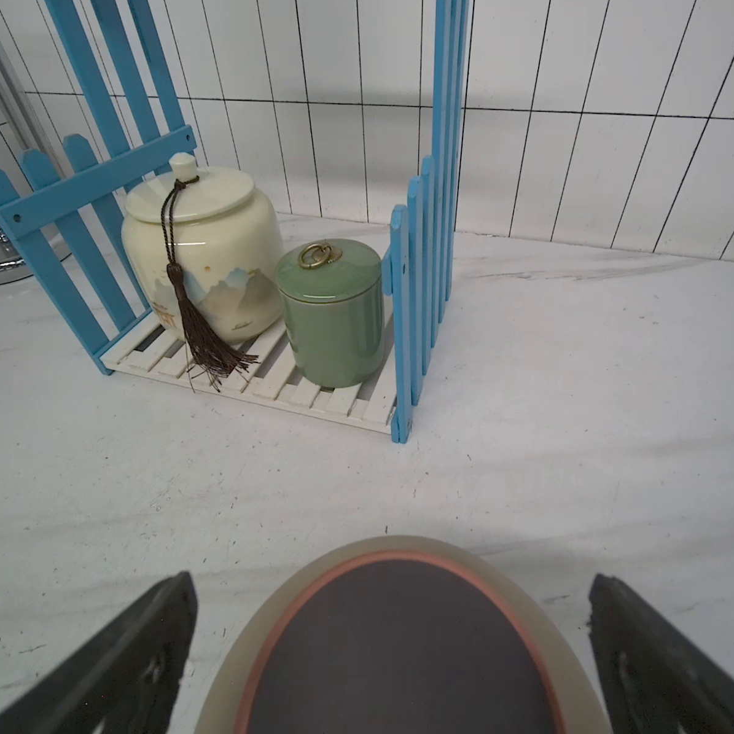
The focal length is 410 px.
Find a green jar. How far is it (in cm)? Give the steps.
Location: (327, 274)
Edge pixels: (327, 240), (335, 387)
Size in pixels = √((335 − 327)² + (387 − 240)²) = 147 px
Actual size ≈ 11.0 cm
Depth = focal length × actual size ÷ size in pixels = 410 × 11.0 ÷ 147 = 30.7 cm
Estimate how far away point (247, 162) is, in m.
0.66
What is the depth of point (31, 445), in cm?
32.8
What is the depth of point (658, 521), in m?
0.27
